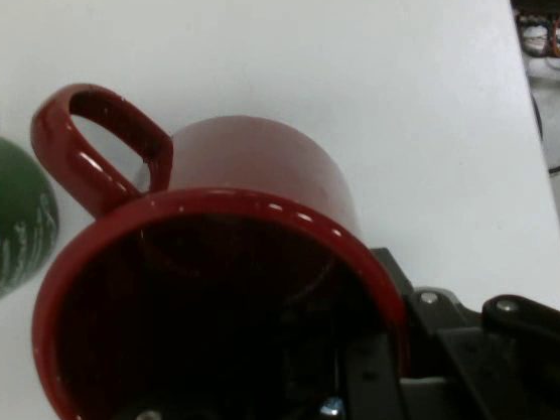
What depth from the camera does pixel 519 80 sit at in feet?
0.865

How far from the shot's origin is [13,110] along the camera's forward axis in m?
0.279

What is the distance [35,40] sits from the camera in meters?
0.273

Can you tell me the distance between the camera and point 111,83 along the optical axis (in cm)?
27.4

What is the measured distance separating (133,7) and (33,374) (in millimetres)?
184

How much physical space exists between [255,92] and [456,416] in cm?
19.0

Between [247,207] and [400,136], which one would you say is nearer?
[247,207]

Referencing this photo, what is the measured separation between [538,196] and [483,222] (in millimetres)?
25

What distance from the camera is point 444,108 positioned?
0.267m

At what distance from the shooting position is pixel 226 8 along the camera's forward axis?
26.7 cm

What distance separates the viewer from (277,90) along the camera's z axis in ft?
0.888

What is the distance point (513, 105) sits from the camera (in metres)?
0.265

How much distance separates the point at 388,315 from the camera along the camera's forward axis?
14.4 centimetres

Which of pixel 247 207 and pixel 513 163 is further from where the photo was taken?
pixel 513 163

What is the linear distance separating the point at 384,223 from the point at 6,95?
0.596ft

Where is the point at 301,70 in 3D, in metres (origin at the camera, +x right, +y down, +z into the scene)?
(0.009, -0.062, 0.269)

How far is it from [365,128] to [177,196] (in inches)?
6.03

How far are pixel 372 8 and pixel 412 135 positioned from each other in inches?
2.24

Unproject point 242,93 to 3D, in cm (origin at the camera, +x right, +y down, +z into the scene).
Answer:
(-1.7, -5.2, 27.1)

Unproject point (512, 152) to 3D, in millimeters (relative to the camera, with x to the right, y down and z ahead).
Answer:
(100, -25, 268)
